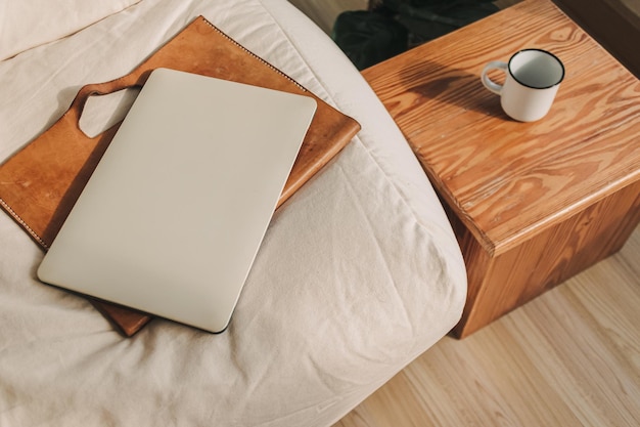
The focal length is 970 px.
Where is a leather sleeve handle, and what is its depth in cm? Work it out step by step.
Position in the image: (103, 91)
Opposite edges: (64, 113), (150, 70)
Span in pixels = sqrt((150 - 64)**2 + (113 - 70)**2) = 96 px
Real span ~ 12.2 cm
Depth = focal length * real span / span in pixels = 970 * 12.2 / 96 = 123.3 cm
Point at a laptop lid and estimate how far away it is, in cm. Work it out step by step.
Position in the image: (181, 198)
Opposite edges: (103, 298), (267, 89)
Span in pixels = sqrt((267 - 103)**2 + (298 - 89)**2) = 266 px
Real span ~ 31.4 cm
Depth = focal length * real span / span in pixels = 970 * 31.4 / 266 = 114.5 cm
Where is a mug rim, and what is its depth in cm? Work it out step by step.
Position in the image: (542, 51)
Opposite edges: (509, 61), (563, 74)
Span in pixels = sqrt((563 - 509)**2 + (74 - 61)**2) = 56 px
Real span ~ 7.7 cm
Depth = focal length * real span / span in pixels = 970 * 7.7 / 56 = 133.4 cm
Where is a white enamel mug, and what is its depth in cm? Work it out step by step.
Position in the image: (527, 83)
Opposite edges: (500, 101), (560, 60)
Span in pixels = sqrt((560 - 500)**2 + (101 - 60)**2) = 73 px
Real span ~ 10.1 cm
Depth = focal length * real span / span in pixels = 970 * 10.1 / 73 = 134.2 cm
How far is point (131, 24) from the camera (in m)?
1.319
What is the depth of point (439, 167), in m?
1.310
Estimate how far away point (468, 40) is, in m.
1.449
